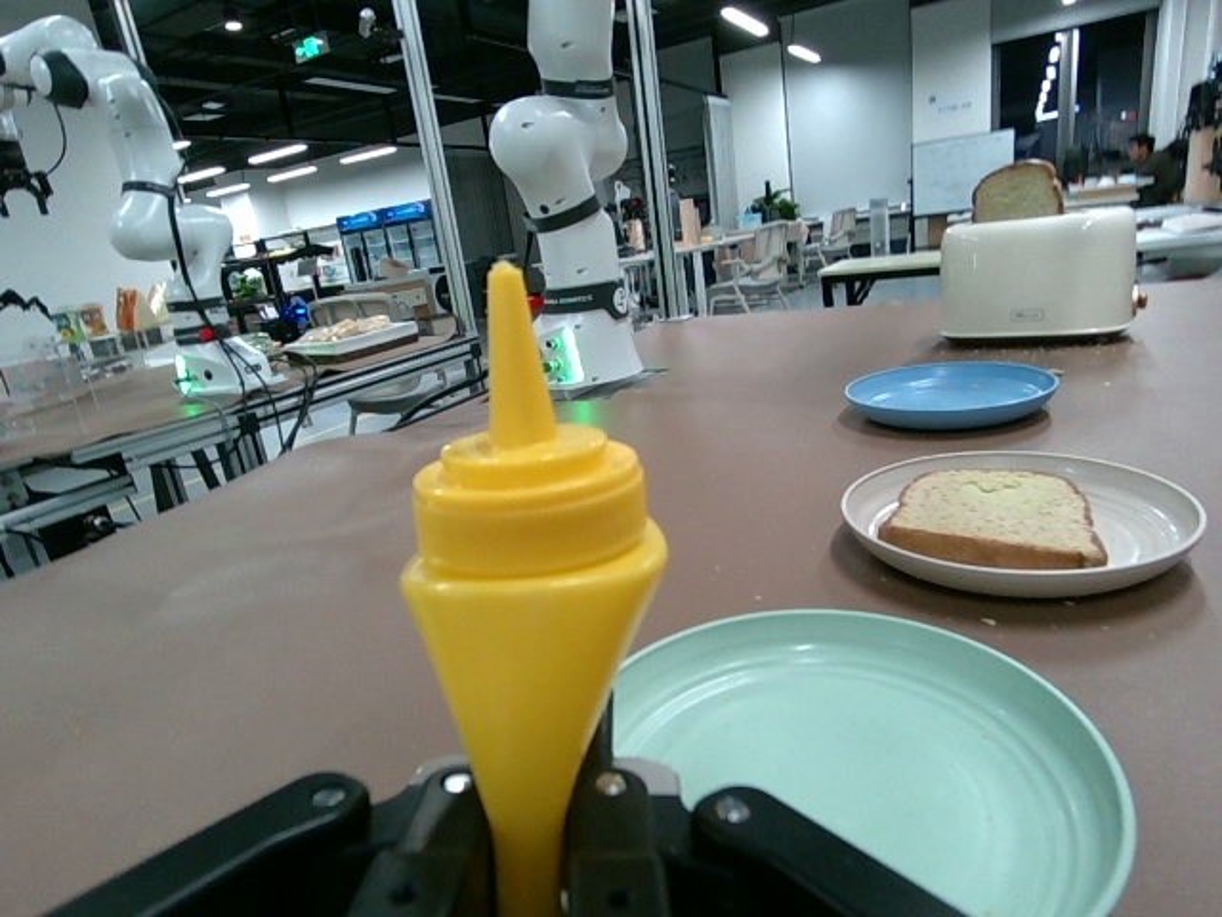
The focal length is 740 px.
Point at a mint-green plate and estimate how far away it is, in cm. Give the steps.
Location: (909, 736)
Endpoints: (644, 651), (1134, 840)
Size in pixels = sqrt((1134 - 644)^2 + (840 - 651)^2) = 525 px
Physical size ≈ 19.3 cm
Distance = focal length * physical size / size in pixels = 740 * 19.3 / 525 = 27.2 cm
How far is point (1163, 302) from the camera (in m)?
1.151
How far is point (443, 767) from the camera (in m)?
0.123
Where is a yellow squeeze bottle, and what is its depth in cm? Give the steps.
Location: (531, 574)
Endpoints: (408, 562), (635, 629)
Size in pixels = sqrt((635 - 408)^2 + (629 - 562)^2) = 237 px
Physical size ≈ 3.4 cm
Distance = focal length * physical size / size in pixels = 740 * 3.4 / 237 = 10.6 cm
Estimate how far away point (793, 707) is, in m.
0.325
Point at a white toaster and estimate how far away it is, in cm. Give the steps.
Location: (1041, 276)
Endpoints: (1038, 218), (1038, 337)
Size in pixels = 337 - 218 = 119 px
Physical size ≈ 15.2 cm
Distance = focal length * physical size / size in pixels = 740 * 15.2 / 119 = 94.5 cm
